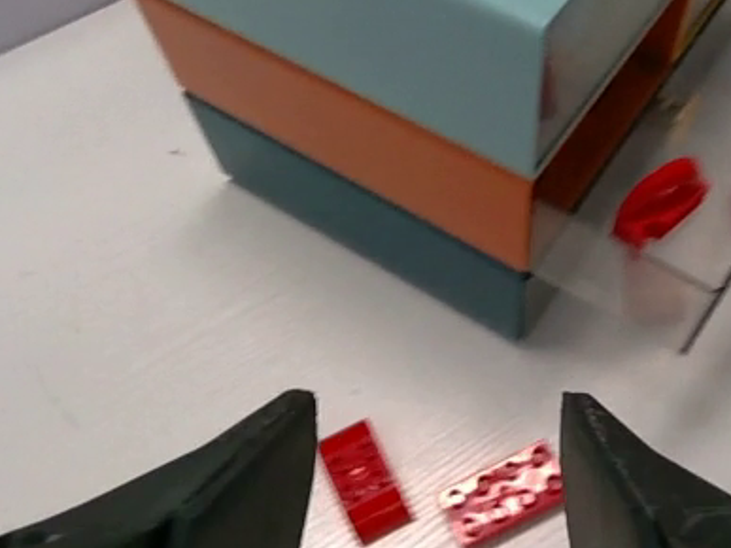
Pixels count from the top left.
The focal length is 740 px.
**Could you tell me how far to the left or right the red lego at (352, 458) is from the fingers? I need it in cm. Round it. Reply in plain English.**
Should be 5 cm left.

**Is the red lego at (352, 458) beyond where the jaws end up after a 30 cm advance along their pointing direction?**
No

